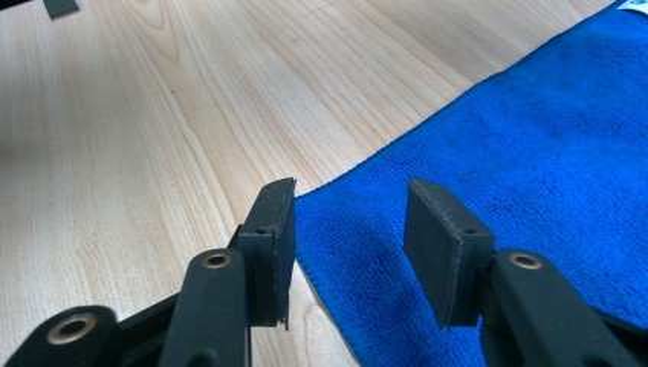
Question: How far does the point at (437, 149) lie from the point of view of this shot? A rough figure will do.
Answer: 16 centimeters

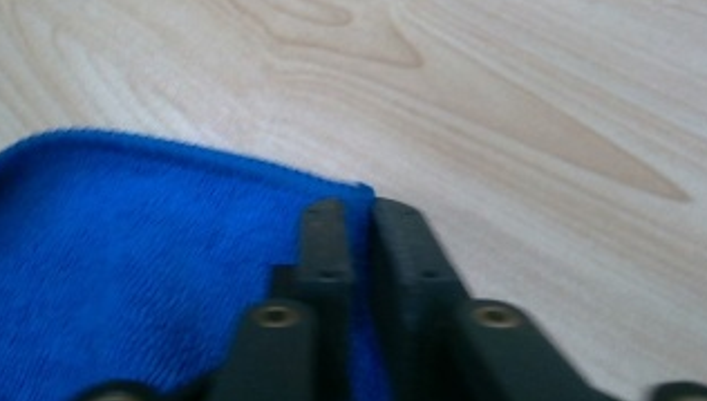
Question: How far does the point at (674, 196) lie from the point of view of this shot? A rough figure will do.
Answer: 12 centimeters

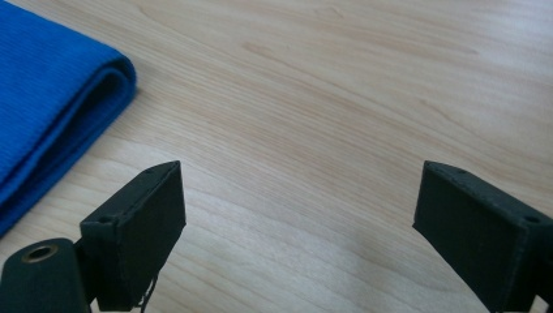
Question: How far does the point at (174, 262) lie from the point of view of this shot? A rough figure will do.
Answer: 12 centimeters

